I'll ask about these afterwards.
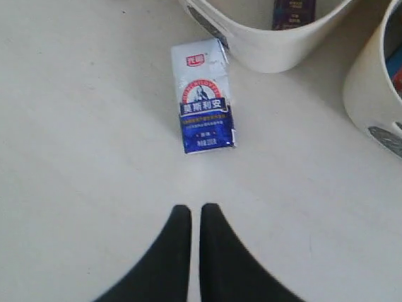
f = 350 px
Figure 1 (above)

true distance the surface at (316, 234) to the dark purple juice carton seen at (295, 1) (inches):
9
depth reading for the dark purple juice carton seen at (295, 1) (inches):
12
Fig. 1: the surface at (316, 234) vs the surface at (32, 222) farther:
surface at (32, 222)
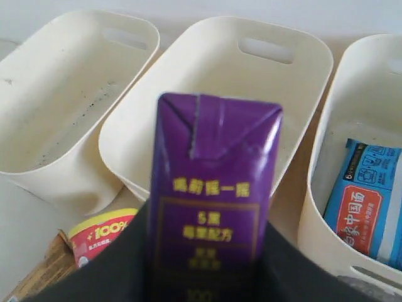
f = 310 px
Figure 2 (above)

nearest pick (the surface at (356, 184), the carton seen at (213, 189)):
carton seen at (213, 189)
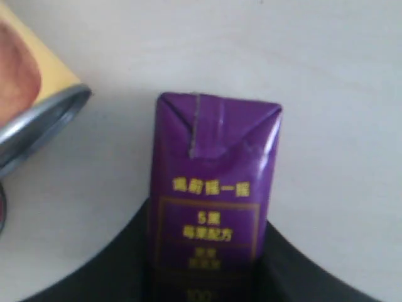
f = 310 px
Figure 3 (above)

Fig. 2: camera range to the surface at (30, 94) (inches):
18
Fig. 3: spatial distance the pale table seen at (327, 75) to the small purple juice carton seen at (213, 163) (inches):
3
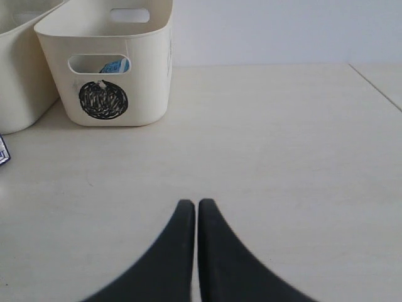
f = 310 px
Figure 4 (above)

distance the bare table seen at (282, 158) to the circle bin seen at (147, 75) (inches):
8
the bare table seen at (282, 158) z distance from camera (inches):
16
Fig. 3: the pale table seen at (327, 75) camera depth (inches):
5
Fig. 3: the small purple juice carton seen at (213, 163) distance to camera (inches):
3
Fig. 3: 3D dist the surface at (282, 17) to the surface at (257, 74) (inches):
1
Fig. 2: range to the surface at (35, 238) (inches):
16
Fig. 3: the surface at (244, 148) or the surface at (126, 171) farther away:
surface at (126, 171)
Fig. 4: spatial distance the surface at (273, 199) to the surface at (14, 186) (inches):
12
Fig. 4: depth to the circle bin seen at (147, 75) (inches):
17
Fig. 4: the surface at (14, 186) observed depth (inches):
15
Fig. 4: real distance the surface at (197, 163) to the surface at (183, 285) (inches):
14
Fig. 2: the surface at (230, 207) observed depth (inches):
3
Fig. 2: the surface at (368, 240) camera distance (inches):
12
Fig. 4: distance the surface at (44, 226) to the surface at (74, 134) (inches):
7
